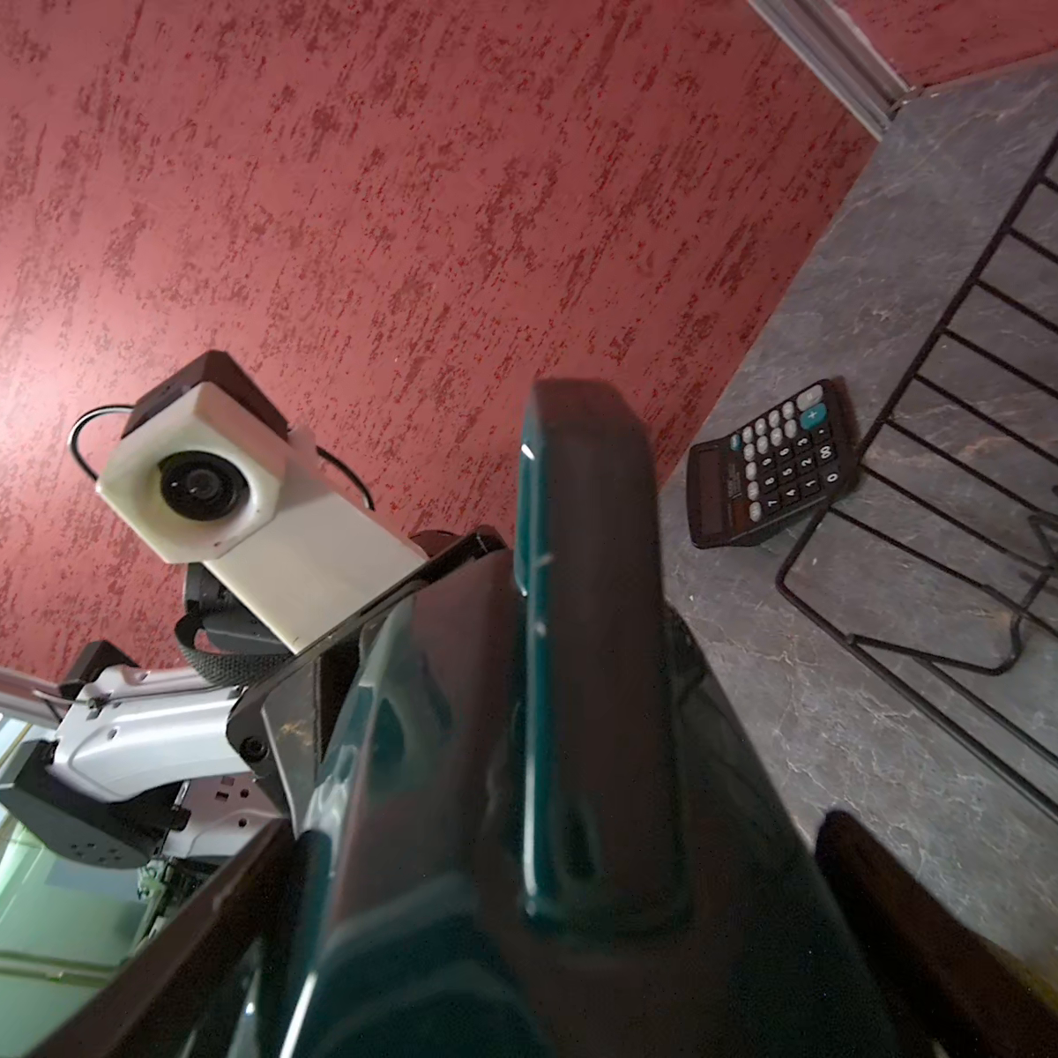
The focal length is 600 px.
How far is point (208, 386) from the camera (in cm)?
14.5
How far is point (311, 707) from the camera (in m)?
0.157
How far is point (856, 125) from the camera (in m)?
0.661
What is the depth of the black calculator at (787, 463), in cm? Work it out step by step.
Physical size ≈ 15.9 cm
Opposite edges: (686, 514), (858, 428)
Apparent size = √((858 - 686)² + (514 - 428)²) = 192 px
Distance from the camera = focal length × physical size / apparent size = 600 × 15.9 / 192 = 49.7 cm
